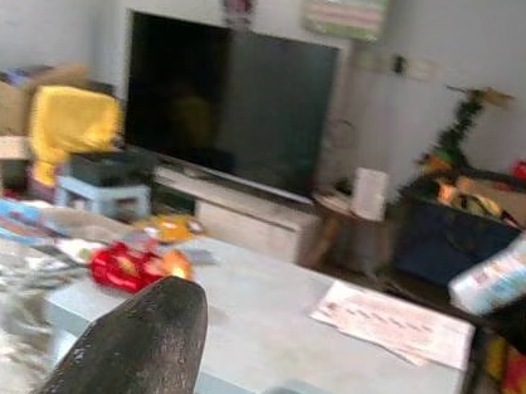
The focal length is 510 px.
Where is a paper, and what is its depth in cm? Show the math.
Position in the image: (414, 331)
Endpoints: (320, 303), (467, 352)
Apparent size = √((467 − 320)² + (352 − 303)²) = 155 px
Real size ≈ 31.6 cm
Depth = focal length × real size / apparent size = 510 × 31.6 / 155 = 104.0 cm
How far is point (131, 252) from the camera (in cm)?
96.8
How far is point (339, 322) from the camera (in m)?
1.027
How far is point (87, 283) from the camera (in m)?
0.975
